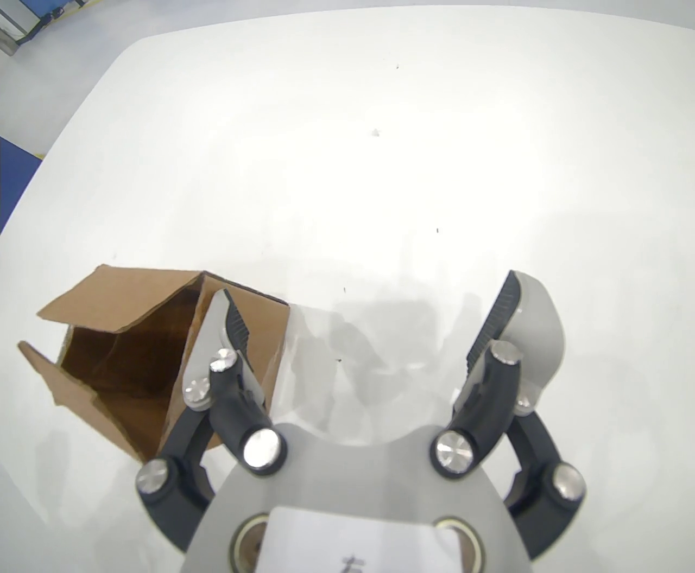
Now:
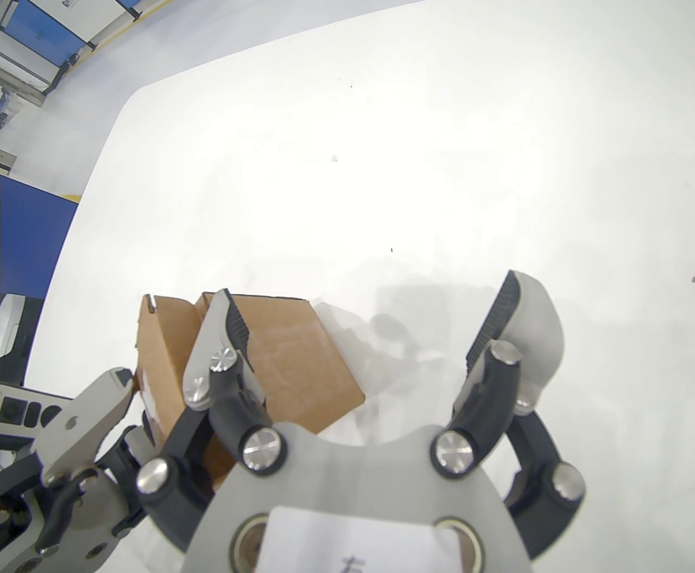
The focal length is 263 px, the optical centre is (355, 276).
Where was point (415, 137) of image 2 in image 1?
[465, 124]
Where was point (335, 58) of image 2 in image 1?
[380, 39]
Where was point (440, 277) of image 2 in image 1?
[489, 261]
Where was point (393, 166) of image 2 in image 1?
[442, 149]
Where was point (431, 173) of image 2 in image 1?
[482, 161]
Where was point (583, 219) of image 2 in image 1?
[627, 222]
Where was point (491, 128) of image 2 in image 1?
[541, 129]
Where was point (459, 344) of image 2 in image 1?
hidden
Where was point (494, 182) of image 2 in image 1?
[545, 178]
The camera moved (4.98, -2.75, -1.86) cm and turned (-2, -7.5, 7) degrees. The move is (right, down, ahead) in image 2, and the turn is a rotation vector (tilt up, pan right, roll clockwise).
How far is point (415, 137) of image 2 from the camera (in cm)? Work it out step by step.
Match in image 1: (465, 124)
Lens distortion: small
Without the rotation = (465, 124) rotated by (2, 7.5, -7) degrees = (489, 86)
Shift in x = 489 − 415 = 74 px
Pixels from centre = 489 − 355 = 134 px
Depth = (focal length × move right − pixels from centre × move ahead) / shift = (263 × 4.98 − 134 × (-1.86)) / 74 = (1309.74 − (-249.24)) / 74 = 1558.98 / 74 = 21.1 cm
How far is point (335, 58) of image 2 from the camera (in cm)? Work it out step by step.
Match in image 1: (380, 39)
Lens distortion: too large to triangulate
Depth ≈ 26.8 cm
